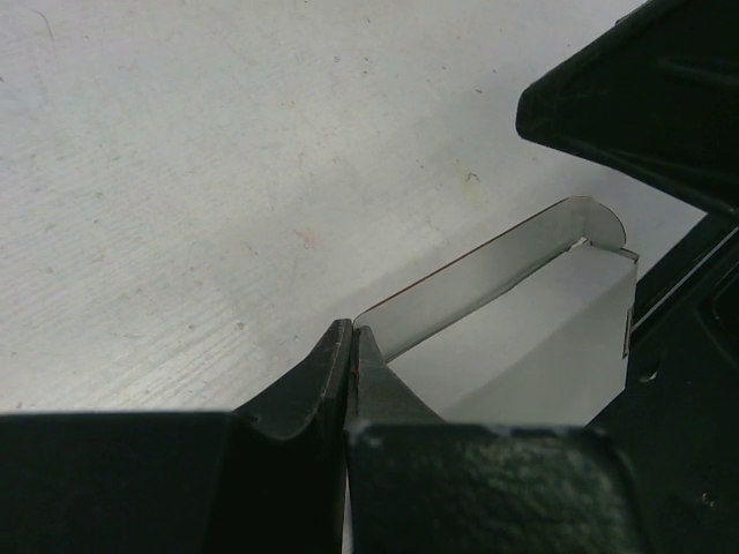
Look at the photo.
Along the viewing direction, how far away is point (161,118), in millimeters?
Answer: 223 millimeters
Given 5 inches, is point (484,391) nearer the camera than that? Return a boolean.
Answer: False
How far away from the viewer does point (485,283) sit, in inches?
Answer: 7.3 inches
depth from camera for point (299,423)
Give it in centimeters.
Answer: 7.2 centimeters
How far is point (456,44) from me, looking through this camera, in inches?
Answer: 11.1 inches
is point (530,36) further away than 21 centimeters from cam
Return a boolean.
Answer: True
